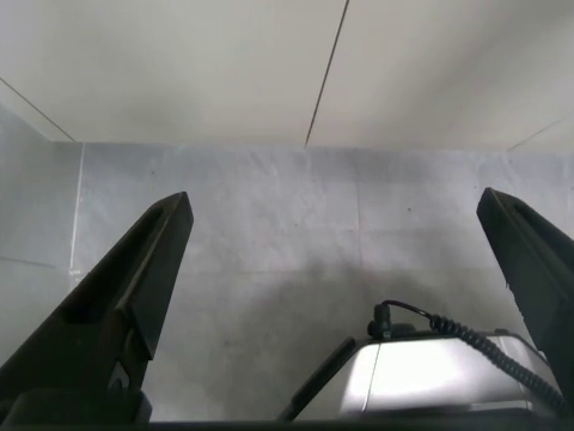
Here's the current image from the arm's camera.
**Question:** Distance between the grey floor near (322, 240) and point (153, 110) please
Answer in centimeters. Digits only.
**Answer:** 39.3

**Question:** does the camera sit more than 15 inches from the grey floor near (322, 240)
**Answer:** Yes

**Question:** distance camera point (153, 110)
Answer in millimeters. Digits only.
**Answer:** 578

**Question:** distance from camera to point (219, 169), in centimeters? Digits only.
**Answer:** 80.4

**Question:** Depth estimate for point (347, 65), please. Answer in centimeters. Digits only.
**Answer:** 48.2

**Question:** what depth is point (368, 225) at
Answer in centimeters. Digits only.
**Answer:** 80.1

